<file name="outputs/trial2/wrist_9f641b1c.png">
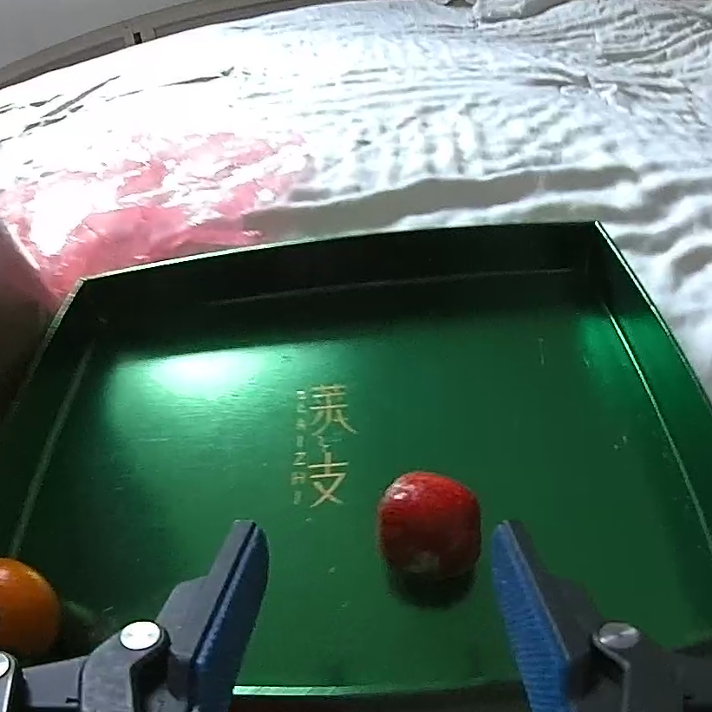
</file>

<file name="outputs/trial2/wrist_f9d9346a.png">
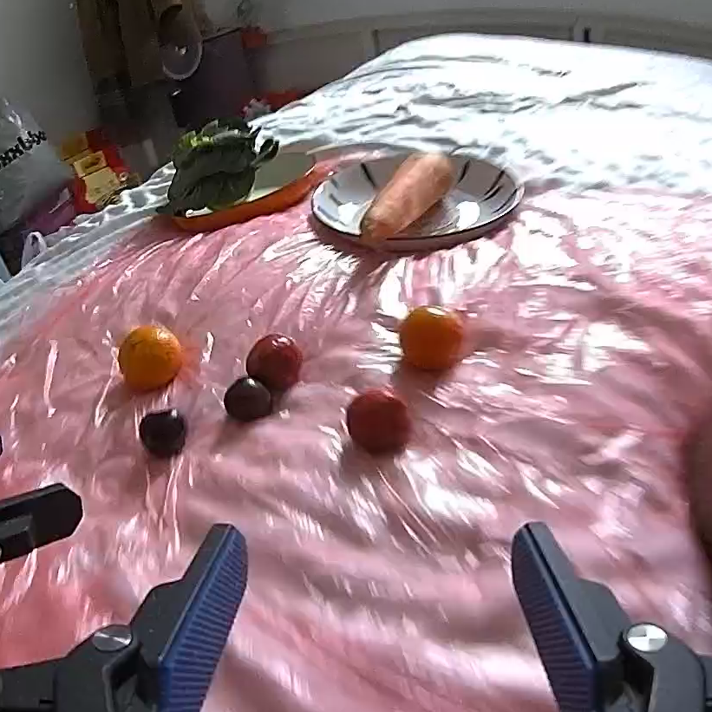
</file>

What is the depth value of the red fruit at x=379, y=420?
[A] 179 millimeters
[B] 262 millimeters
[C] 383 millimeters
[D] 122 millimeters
B
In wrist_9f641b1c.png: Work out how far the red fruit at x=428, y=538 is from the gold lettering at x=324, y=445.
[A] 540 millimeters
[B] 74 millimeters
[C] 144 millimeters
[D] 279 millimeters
B
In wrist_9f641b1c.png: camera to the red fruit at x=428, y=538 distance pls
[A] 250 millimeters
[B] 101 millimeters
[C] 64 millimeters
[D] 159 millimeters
D
